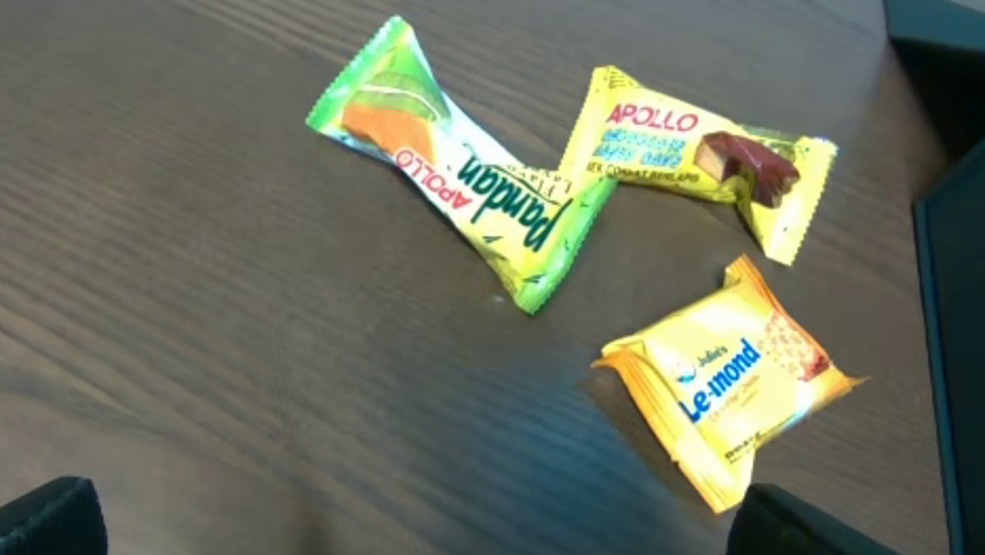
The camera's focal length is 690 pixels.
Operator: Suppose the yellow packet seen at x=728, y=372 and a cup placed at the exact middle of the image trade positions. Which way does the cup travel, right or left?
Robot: Right
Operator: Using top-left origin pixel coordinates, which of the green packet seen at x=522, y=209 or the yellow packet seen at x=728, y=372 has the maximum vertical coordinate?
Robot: The yellow packet
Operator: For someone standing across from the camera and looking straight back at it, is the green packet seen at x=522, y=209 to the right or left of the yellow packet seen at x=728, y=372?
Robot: Right
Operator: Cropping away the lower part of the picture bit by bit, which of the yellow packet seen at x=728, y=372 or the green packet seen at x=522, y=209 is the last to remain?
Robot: The green packet
